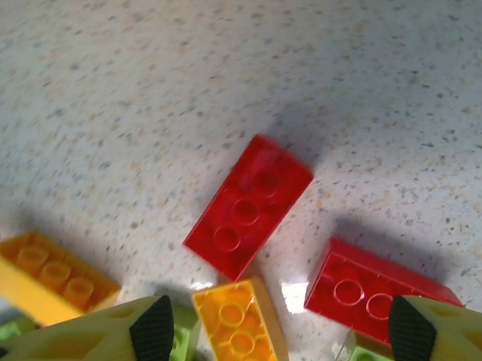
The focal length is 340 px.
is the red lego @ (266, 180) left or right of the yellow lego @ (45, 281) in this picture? right
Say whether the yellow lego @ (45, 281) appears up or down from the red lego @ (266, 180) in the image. down
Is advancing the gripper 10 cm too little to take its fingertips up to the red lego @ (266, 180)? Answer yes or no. No.
